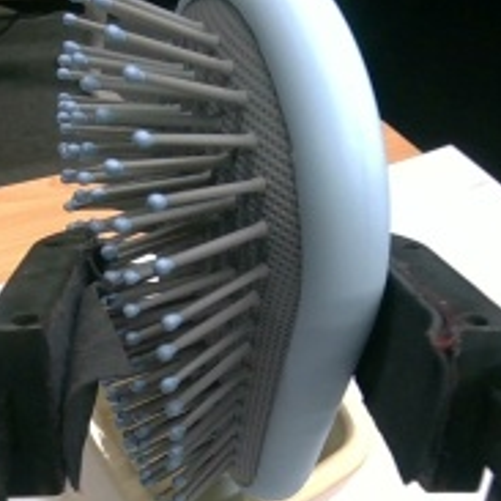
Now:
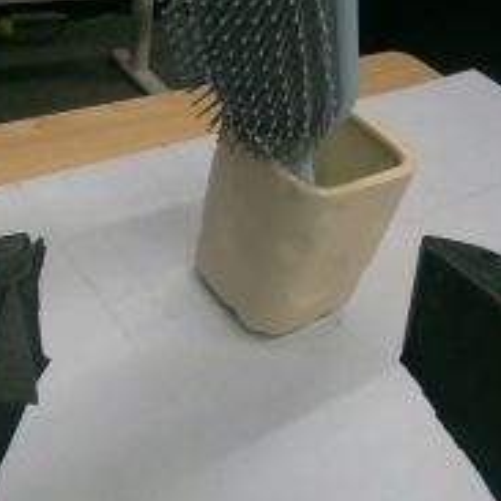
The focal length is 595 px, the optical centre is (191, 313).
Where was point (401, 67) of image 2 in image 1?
hidden
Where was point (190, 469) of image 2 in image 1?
out of view
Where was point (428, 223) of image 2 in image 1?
hidden
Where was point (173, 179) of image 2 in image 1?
hidden
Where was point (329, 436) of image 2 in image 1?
out of view
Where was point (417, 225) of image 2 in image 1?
hidden
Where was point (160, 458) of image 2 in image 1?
out of view
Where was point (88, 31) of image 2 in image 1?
[40, 29]
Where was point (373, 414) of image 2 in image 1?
out of view
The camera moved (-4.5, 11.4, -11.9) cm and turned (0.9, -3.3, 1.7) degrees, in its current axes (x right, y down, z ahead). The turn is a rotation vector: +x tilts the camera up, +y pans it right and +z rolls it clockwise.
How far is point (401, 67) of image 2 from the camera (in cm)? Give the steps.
Same point in image 1: hidden, so can't triangulate
Estimated depth ≈ 66.9 cm
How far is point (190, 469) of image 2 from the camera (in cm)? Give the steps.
Same point in image 1: out of view, so can't triangulate
Estimated depth ≈ 28.3 cm
